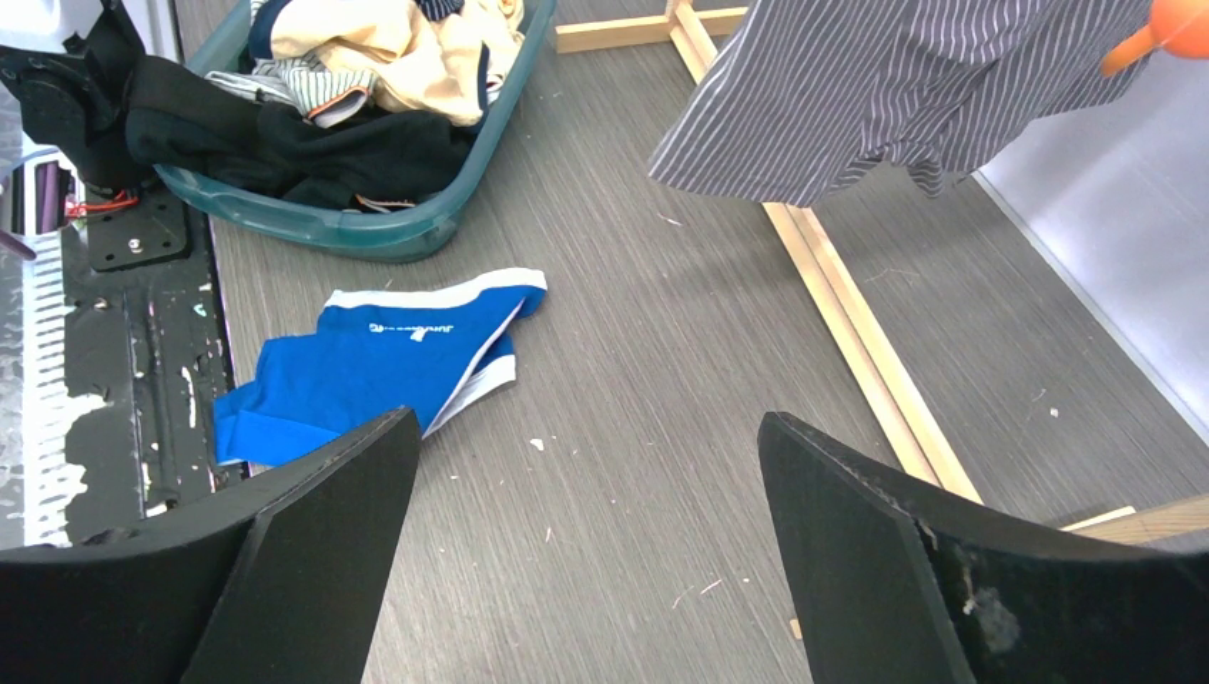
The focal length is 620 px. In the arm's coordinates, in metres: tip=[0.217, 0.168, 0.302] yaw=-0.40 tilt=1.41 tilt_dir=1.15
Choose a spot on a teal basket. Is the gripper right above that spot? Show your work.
Teal basket: pixel (401, 235)
Where the gripper would land: (533, 603)
Gap right in the image ≈ -0.109 m
Gap up in the image ≈ 0.231 m
Image right, in the arm's axes = (cos(yaw), sin(yaw)) = (cos(-0.40), sin(-0.40)) = (0.921, -0.389)
Image up, in the arm's axes = (-sin(yaw), cos(yaw)) = (0.389, 0.921)
Move = gap right × image right + gap up × image up = -0.109 × (0.921, -0.389) + 0.231 × (0.389, 0.921) = (-0.011, 0.255) m
New position = tip + move = (0.217, 0.168) + (-0.011, 0.255) = (0.206, 0.423) m
Distance to move = √((-0.011)² + 0.255²) = 0.255 m
Lined up (within 0.02 m)? 0.255 ≥ 0.02, so no
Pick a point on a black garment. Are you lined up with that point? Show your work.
Black garment: pixel (388, 157)
Where the gripper would land: (533, 603)
Gap right in the image ≈ -0.125 m
Gap up in the image ≈ 0.288 m
Image right, in the arm's axes = (cos(yaw), sin(yaw)) = (cos(-0.40), sin(-0.40)) = (0.921, -0.389)
Image up, in the arm's axes = (-sin(yaw), cos(yaw)) = (0.389, 0.921)
Move = gap right × image right + gap up × image up = -0.125 × (0.921, -0.389) + 0.288 × (0.389, 0.921) = (-0.003, 0.314) m
New position = tip + move = (0.217, 0.168) + (-0.003, 0.314) = (0.214, 0.482) m
Distance to move = √((-0.003)² + 0.314²) = 0.314 m
Lined up (within 0.02 m)? 0.314 ≥ 0.02, so no
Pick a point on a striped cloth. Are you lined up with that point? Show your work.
Striped cloth: pixel (850, 84)
Where the gripper would land: (533, 603)
Gap right in the image ≈ 0.158 m
Gap up in the image ≈ 0.249 m
Image right, in the arm's axes = (cos(yaw), sin(yaw)) = (cos(-0.40), sin(-0.40)) = (0.921, -0.389)
Image up, in the arm's axes = (-sin(yaw), cos(yaw)) = (0.389, 0.921)
Move = gap right × image right + gap up × image up = 0.158 × (0.921, -0.389) + 0.249 × (0.389, 0.921) = (0.242, 0.168) m
New position = tip + move = (0.217, 0.168) + (0.242, 0.168) = (0.459, 0.336) m
Distance to move = √(0.242² + 0.168²) = 0.295 m
Lined up (within 0.02 m)? 0.295 ≥ 0.02, so no
